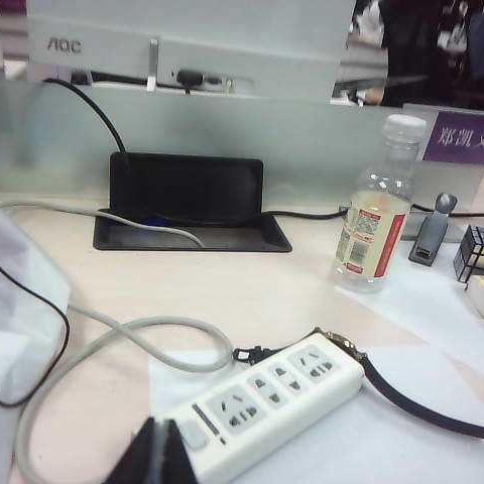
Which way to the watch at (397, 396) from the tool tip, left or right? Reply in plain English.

The watch at (397, 396) is positioned to the gripper's right.

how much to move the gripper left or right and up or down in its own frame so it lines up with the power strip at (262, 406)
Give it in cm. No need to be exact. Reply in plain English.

The sideways and vertical offset from the gripper's axis to the power strip at (262, 406) is 5 cm right and 20 cm down.

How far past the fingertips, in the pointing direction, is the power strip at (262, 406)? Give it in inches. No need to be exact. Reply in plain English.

The forward offset of the power strip at (262, 406) from the gripper's fingertips along the gripper's pointing direction is 7 in.

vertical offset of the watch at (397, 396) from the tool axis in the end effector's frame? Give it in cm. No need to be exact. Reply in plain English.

In the end effector's frame, the vertical correction needed to align with the watch at (397, 396) is 23 cm down.

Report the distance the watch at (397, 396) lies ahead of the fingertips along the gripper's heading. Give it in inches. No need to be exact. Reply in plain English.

The axial distance from the jaws to the watch at (397, 396) is 9 in.

